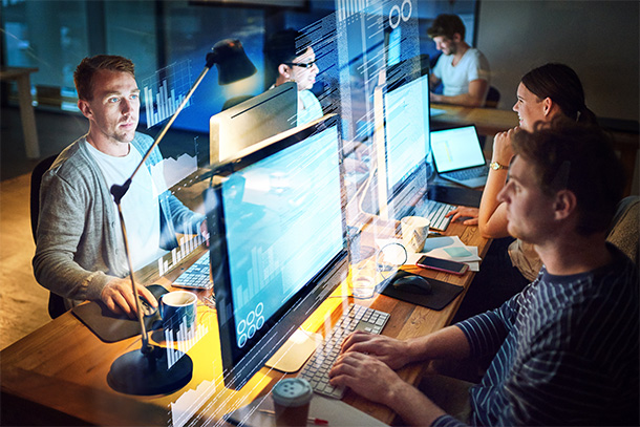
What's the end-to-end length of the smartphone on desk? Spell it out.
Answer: Sixteen centimetres.
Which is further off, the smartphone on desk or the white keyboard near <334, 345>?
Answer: The smartphone on desk.
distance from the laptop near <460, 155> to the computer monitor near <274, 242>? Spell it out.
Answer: One hundred seventy centimetres.
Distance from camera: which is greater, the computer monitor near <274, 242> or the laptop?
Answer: The laptop.
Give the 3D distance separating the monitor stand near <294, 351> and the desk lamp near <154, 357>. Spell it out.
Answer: Thirty-four centimetres.
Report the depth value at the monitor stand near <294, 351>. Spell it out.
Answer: Two hundred seven centimetres.
